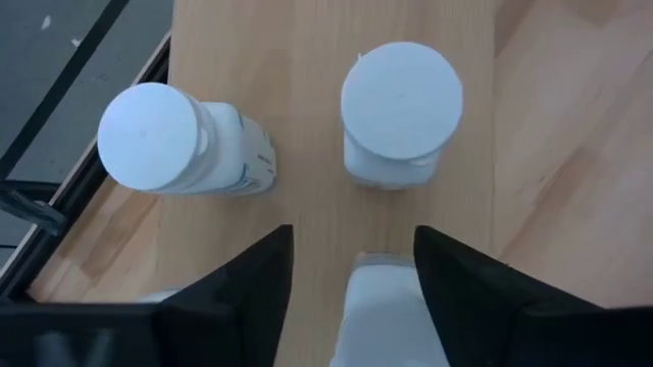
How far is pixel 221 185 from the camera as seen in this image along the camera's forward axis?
136 millimetres

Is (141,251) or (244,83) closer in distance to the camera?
(244,83)

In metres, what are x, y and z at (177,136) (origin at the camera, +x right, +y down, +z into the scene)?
(-0.052, -0.017, 0.114)

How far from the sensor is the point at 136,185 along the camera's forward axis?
4.47 inches

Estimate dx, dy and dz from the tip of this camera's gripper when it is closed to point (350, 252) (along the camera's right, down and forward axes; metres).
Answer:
(0.002, 0.018, 0.078)

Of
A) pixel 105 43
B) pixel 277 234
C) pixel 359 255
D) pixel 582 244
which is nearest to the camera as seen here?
pixel 277 234

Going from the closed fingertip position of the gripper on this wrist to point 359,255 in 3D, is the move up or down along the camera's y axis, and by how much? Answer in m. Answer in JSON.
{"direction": "down", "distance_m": 0.020}

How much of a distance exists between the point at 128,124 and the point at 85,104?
1.558 meters

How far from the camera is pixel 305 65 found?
0.647ft

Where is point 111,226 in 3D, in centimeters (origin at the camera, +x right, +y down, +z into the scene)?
(-24.2, 4.5, 36.5)

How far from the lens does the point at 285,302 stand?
0.307 feet

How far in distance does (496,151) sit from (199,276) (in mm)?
286

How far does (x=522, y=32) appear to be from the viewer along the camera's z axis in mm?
325

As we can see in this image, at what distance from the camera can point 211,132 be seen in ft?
0.404

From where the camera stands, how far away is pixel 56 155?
1334 mm

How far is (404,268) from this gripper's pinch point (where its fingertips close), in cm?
2.6

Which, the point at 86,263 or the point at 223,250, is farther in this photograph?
the point at 86,263

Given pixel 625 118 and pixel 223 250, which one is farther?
pixel 625 118

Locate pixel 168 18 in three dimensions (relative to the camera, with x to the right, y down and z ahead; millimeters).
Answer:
(-641, -673, 1312)

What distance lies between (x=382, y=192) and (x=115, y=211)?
32.2 centimetres

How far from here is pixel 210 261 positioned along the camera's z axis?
19.7cm

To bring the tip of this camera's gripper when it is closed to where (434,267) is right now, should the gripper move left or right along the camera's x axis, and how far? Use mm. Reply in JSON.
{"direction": "right", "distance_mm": 19}

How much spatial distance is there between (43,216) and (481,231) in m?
0.417

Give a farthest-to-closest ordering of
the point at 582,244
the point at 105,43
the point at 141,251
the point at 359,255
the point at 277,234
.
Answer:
the point at 105,43 > the point at 141,251 > the point at 582,244 > the point at 359,255 > the point at 277,234

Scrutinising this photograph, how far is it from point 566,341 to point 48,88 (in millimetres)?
1829

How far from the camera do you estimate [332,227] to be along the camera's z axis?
7.45 inches

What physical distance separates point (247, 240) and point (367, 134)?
118 mm
